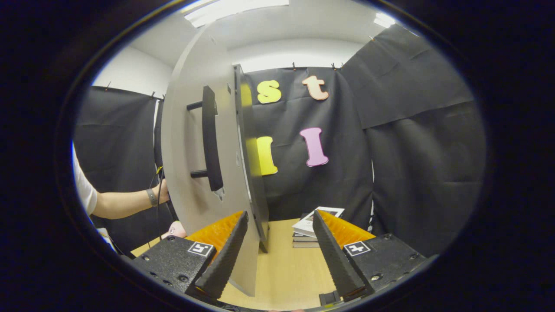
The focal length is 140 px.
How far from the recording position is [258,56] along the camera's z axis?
105.6cm

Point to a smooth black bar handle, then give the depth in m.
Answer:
(210, 139), 0.140 m

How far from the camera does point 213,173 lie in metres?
0.137

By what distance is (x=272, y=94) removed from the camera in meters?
0.918

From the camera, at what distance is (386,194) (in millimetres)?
669

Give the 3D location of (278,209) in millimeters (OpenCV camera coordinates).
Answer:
(-4, 393, 891)

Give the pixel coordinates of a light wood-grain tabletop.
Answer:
(282,268)

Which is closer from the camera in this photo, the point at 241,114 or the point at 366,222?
the point at 241,114

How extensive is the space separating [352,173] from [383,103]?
0.568 m

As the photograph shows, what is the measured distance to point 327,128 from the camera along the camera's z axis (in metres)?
0.859

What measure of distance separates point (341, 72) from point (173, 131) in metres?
1.280

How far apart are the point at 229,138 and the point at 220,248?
31.0 centimetres

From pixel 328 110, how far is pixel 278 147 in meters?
0.466

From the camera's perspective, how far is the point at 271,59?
102.0cm

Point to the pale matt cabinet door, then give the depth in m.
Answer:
[186, 143], 0.135 m

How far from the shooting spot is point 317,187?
2.842 feet

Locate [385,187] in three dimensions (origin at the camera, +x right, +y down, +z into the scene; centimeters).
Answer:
(69.5, 20.7, 68.4)

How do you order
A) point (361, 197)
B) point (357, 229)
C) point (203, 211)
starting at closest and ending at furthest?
point (357, 229) → point (203, 211) → point (361, 197)

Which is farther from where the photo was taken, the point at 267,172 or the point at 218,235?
the point at 267,172

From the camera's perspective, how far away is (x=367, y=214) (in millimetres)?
830
